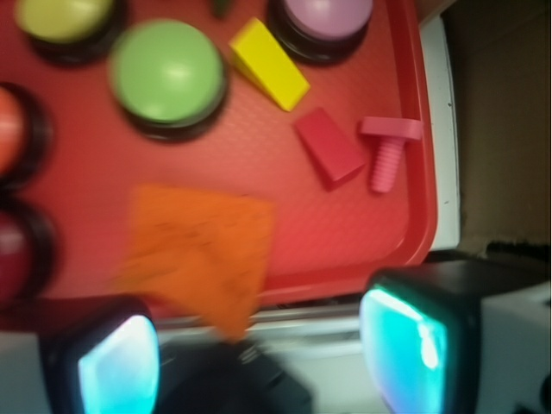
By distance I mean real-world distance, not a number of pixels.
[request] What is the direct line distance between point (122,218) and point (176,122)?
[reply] 84 millimeters
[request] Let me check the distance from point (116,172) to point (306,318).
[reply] 190 millimeters
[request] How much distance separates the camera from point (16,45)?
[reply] 201 millimeters
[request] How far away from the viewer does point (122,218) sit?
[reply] 216 millimeters
